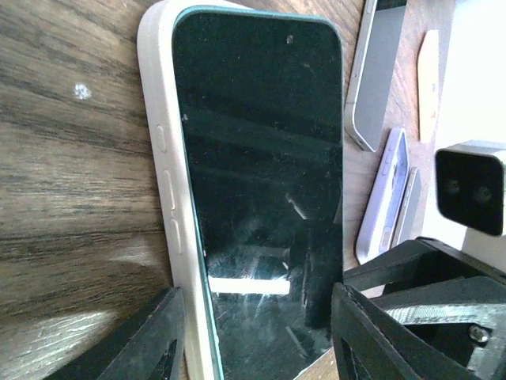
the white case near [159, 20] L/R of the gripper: Left.
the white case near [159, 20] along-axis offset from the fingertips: 0.4 inches.
